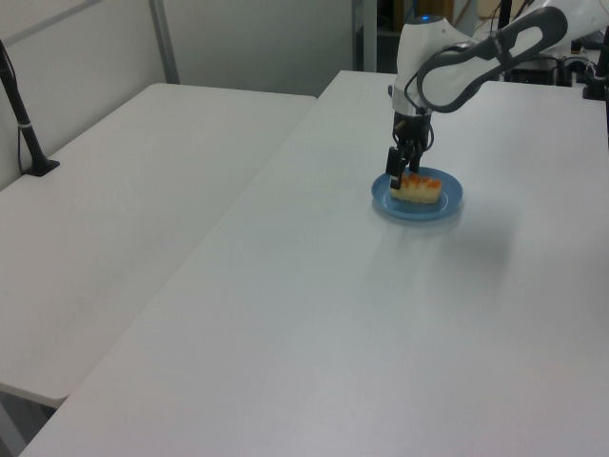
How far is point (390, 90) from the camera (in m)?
1.21
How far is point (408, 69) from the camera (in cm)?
109.8
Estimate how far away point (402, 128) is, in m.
1.18
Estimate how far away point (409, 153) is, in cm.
120.7
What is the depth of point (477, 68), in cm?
95.8
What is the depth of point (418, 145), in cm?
122.6
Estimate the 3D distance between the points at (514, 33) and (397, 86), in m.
0.28
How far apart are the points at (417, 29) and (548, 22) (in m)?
0.24
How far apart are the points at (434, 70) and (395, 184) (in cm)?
29.8
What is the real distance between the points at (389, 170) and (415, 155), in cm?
11.7
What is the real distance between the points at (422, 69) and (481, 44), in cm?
11.3
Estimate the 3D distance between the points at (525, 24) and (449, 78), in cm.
14.1
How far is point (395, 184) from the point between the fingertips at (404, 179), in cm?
5.9
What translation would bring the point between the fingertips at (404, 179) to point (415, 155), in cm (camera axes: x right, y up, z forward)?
2.5, 5.3, 0.8
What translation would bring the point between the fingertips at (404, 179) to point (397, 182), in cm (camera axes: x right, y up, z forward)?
-2.5, -1.1, -5.5
